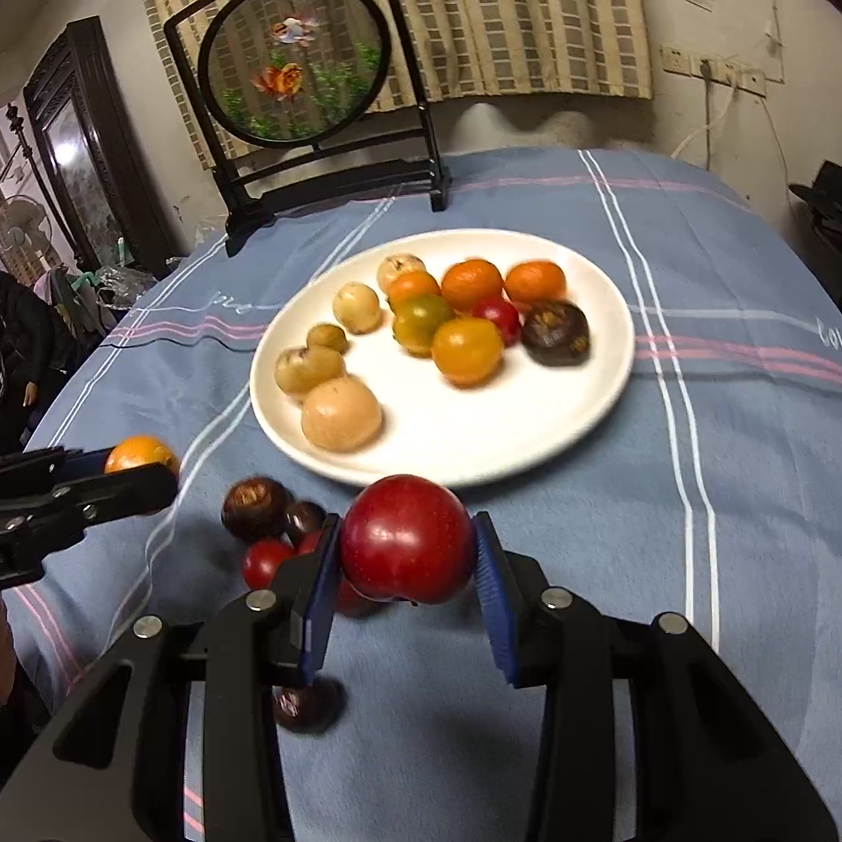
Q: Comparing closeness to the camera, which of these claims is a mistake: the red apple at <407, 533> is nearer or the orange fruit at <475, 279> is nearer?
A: The orange fruit is nearer
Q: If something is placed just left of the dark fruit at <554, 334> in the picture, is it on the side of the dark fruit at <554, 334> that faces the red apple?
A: Yes
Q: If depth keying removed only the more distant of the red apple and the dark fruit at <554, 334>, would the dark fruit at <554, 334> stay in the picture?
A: No
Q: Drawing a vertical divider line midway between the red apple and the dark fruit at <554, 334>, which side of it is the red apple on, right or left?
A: Left
